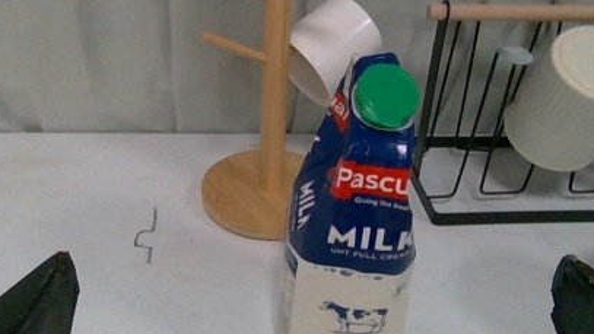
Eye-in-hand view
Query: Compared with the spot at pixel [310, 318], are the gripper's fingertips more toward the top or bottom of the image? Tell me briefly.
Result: The gripper's fingertips are closer to the top edge than the spot at pixel [310, 318].
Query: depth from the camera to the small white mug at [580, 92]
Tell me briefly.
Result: About 41.5 cm from the camera.
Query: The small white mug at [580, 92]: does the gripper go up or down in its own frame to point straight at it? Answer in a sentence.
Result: You'd move down.
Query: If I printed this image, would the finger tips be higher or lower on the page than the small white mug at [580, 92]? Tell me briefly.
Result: The finger tips are lower in the image.
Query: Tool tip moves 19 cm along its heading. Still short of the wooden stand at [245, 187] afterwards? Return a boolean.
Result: true
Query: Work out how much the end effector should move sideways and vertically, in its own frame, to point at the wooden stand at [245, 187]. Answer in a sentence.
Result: Shift 1.3 cm left and 23.6 cm down.
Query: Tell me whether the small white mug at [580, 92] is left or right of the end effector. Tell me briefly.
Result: Right, I think.
